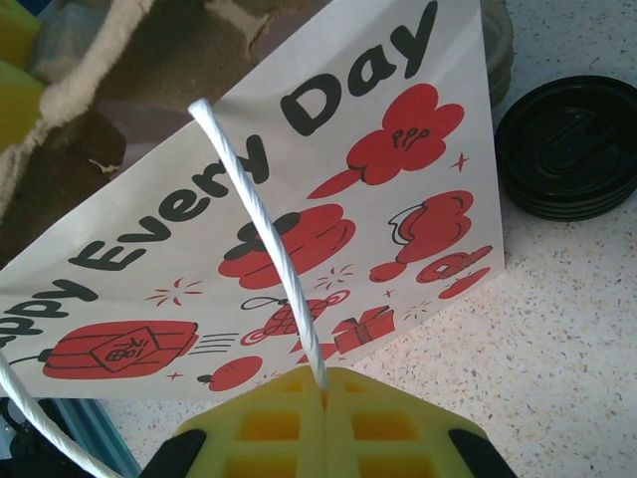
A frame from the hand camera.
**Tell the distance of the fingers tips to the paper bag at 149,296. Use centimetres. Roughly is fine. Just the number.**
8

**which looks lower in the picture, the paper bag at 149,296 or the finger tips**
the finger tips

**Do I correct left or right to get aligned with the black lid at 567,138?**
right

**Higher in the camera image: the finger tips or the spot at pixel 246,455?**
the finger tips

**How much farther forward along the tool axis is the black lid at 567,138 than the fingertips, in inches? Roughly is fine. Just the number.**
8

